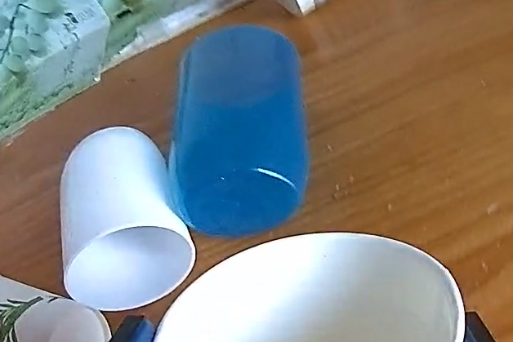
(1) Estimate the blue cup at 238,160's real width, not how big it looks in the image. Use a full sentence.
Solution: From the image, the width of the blue cup at 238,160 is estimated at 64 mm.
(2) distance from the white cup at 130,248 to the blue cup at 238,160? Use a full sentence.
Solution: The white cup at 130,248 and the blue cup at 238,160 sit about 70 mm from each other.
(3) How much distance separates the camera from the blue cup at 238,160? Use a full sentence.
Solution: The camera is separated from the blue cup at 238,160 by 217 mm.
